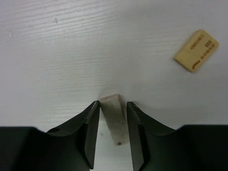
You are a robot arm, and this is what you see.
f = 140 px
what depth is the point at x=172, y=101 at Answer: 14.5 cm
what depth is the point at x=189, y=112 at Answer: 14.6 cm
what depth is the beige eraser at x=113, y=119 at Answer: 15.0 cm
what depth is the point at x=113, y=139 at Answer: 15.8 cm
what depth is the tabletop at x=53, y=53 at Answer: 14.7 cm
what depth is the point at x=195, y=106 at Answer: 14.4 cm
